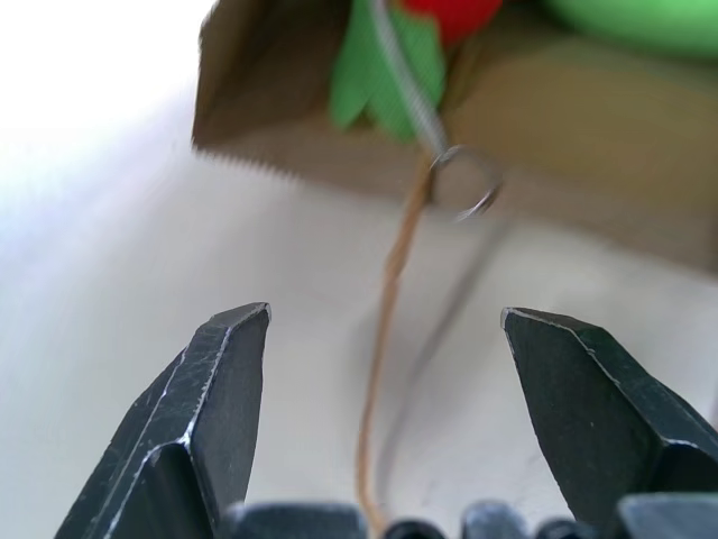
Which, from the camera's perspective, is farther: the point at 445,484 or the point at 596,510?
the point at 445,484

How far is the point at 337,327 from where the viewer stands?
123 mm

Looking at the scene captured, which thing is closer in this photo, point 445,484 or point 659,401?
point 659,401

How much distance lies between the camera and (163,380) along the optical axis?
6.6cm

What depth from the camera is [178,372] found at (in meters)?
0.067

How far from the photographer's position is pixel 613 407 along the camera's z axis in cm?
6.6

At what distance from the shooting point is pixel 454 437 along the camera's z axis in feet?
0.355

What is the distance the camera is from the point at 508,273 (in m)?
0.124

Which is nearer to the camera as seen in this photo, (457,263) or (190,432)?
(190,432)

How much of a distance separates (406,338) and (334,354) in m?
0.020

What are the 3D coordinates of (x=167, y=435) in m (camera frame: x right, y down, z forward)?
(-0.025, 0.022, 0.058)

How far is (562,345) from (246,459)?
5.9 centimetres

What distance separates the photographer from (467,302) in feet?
0.404

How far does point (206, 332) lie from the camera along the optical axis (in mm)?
75

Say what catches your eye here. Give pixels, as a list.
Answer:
- small metal ring (462, 183)

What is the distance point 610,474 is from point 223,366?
61mm

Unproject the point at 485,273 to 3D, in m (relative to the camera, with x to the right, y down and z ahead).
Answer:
(0.037, 0.001, 0.125)

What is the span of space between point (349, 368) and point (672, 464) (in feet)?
0.243
